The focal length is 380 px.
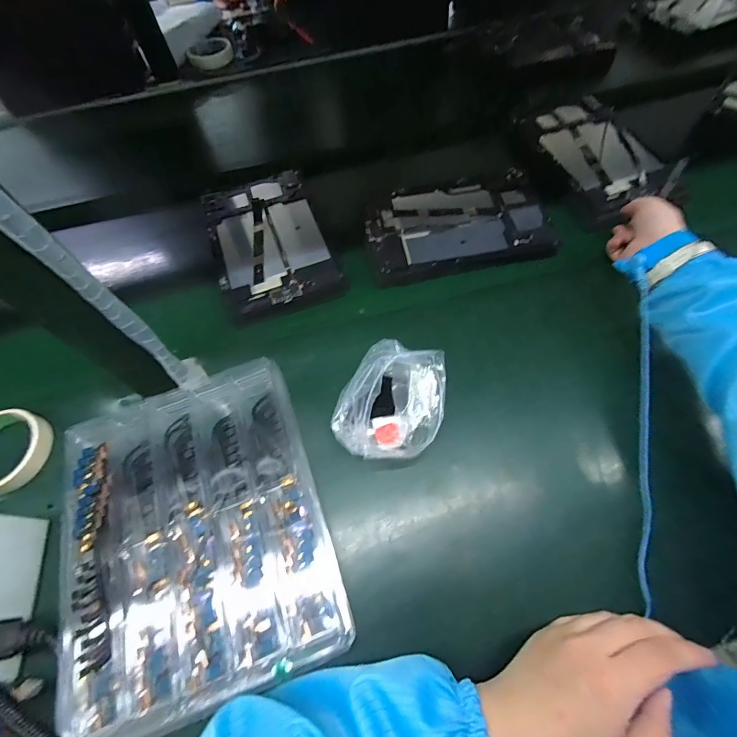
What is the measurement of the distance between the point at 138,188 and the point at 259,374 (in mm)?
798

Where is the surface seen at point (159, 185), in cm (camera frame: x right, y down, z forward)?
(-50.8, -44.3, 91.9)

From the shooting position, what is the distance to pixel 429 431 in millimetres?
360

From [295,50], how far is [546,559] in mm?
1045

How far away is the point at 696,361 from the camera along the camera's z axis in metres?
0.334

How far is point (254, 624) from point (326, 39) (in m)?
1.181

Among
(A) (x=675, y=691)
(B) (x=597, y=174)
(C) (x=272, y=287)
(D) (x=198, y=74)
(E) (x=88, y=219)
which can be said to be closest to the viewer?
(A) (x=675, y=691)

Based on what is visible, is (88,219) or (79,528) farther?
(88,219)

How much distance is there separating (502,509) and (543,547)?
0.045 meters

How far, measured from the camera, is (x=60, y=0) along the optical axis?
2.140 feet

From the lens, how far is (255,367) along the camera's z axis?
40.8cm

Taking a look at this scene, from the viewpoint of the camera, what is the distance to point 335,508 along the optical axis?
37.5cm

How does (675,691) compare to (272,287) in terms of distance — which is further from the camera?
(272,287)

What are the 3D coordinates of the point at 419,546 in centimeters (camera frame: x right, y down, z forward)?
(4.7, 16.3, 34.6)

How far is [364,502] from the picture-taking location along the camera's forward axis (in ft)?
1.231

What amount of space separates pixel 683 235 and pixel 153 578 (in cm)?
58.8

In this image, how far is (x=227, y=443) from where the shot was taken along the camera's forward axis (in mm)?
381

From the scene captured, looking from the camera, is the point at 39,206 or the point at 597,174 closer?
the point at 597,174

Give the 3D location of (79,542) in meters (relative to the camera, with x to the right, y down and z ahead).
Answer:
(-0.262, 0.157, 0.342)

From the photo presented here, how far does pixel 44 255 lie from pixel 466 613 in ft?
1.357

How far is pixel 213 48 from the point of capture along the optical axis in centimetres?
78.3

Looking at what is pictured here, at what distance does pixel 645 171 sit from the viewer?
0.509 metres

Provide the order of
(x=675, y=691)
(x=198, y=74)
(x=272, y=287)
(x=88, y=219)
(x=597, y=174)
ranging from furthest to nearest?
(x=88, y=219), (x=198, y=74), (x=597, y=174), (x=272, y=287), (x=675, y=691)
